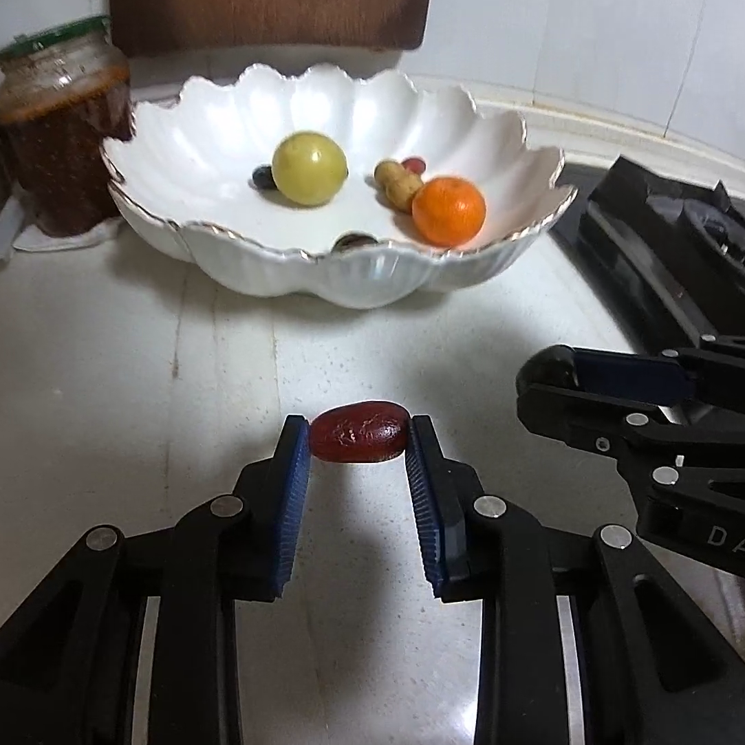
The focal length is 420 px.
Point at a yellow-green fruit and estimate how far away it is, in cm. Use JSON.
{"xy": [309, 167], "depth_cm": 24.5}
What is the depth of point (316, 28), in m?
0.29
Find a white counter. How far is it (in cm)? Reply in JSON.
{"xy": [18, 403], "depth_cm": 16.1}
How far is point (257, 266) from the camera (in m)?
0.16
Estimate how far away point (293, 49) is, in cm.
32.5
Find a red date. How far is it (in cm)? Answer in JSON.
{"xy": [357, 432], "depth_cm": 11.9}
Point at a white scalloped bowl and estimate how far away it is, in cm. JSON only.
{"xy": [225, 258], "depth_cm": 15.5}
